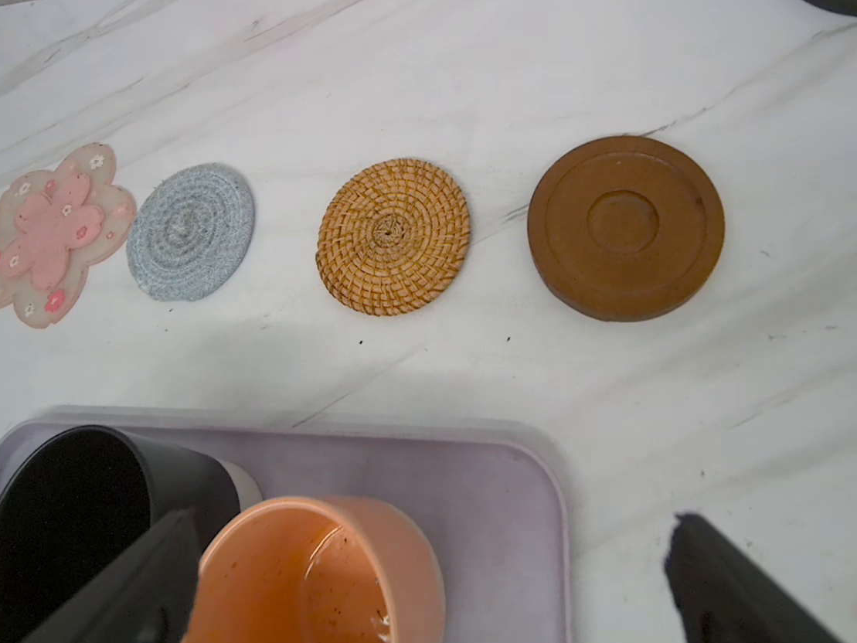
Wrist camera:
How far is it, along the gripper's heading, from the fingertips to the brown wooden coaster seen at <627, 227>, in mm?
220 millimetres.
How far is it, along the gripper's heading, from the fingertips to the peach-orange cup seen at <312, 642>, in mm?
91 millimetres.
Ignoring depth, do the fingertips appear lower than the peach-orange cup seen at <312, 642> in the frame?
No.
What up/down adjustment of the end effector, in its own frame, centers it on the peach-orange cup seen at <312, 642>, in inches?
Down: 7.5 inches.
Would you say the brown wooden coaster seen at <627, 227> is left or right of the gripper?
Right.
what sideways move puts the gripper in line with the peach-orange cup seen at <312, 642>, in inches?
Left: 2.4 inches.
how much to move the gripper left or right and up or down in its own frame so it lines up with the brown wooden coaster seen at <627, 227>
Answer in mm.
Right: 113 millimetres, down: 34 millimetres.
